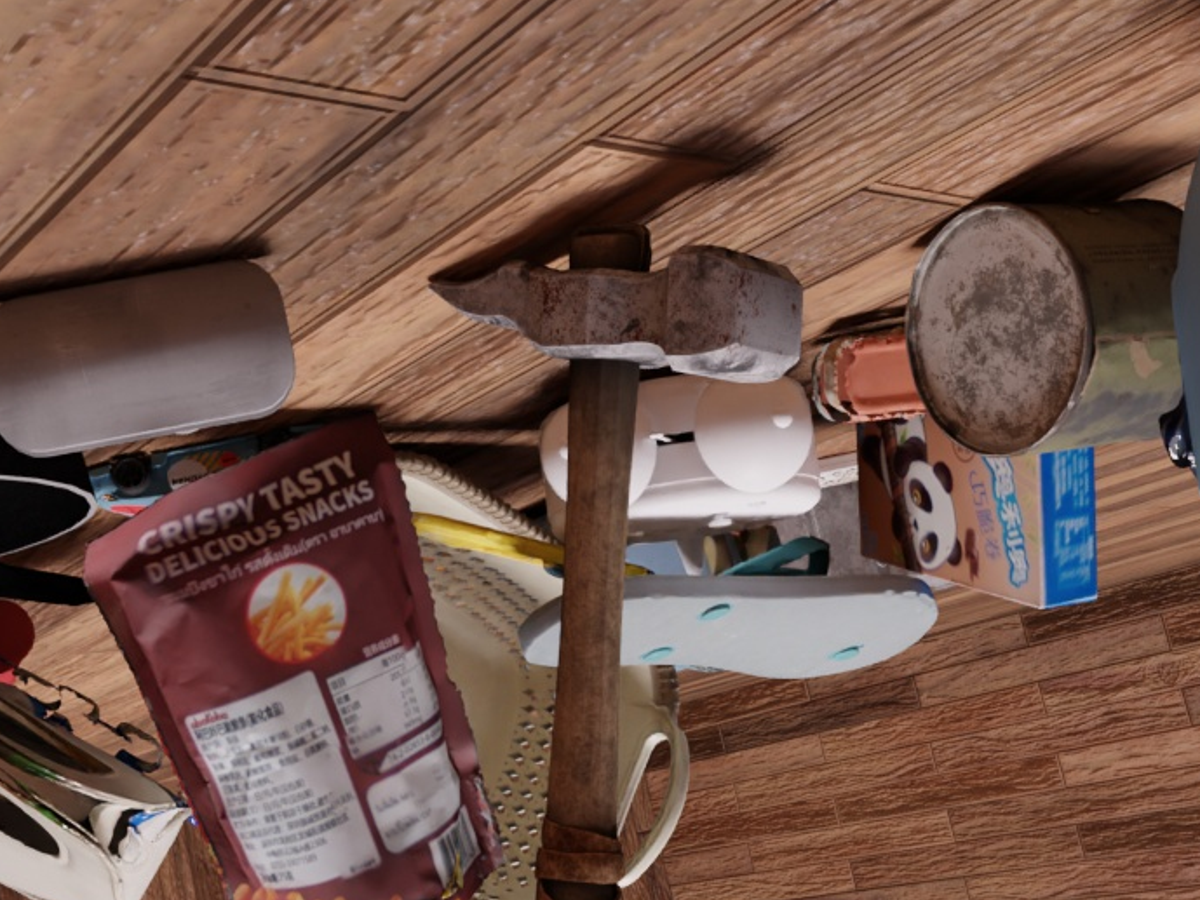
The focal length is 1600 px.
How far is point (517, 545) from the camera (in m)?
0.723
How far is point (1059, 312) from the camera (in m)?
0.541
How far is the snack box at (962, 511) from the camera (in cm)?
76.8
